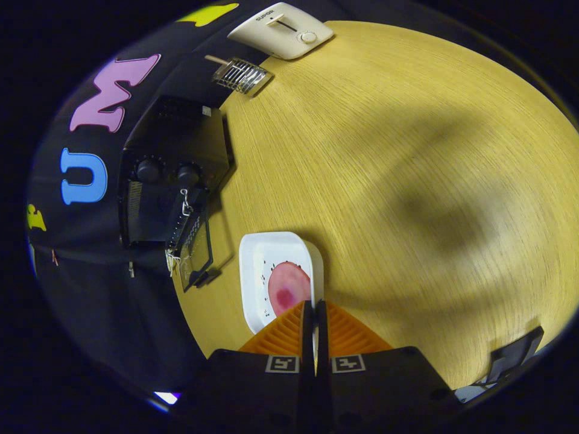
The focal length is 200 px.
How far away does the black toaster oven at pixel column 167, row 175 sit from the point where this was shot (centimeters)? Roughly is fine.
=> 26
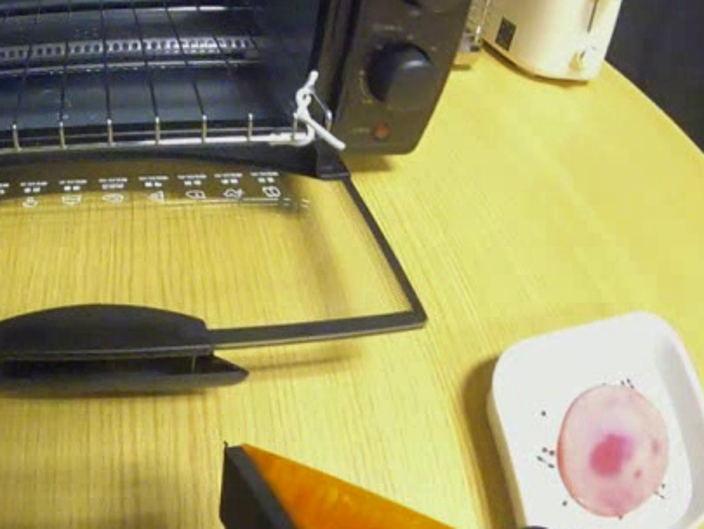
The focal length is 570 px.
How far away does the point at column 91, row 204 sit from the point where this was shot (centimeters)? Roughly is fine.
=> 28
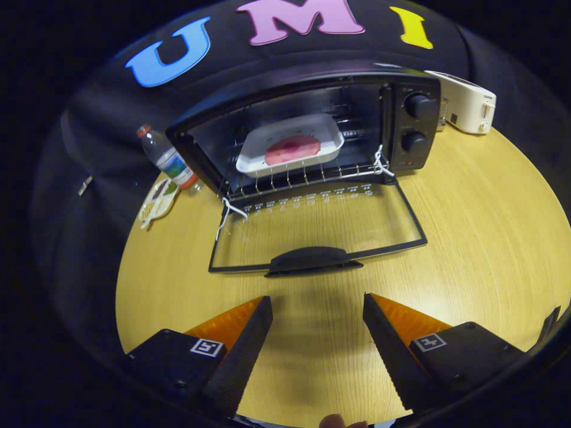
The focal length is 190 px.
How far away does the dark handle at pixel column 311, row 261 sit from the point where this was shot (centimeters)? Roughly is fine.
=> 21
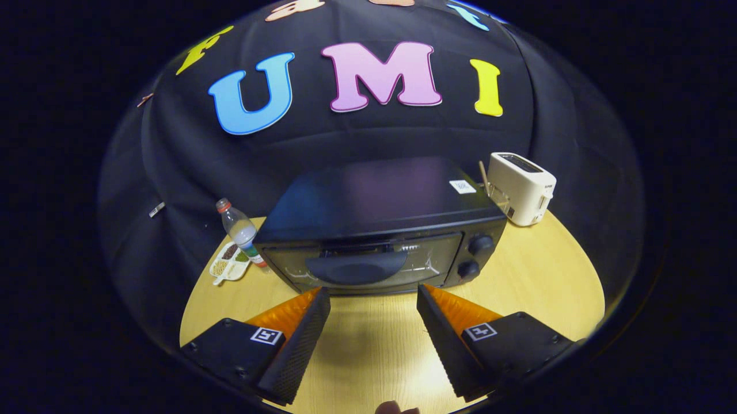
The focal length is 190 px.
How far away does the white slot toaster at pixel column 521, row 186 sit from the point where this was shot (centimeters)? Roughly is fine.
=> 34
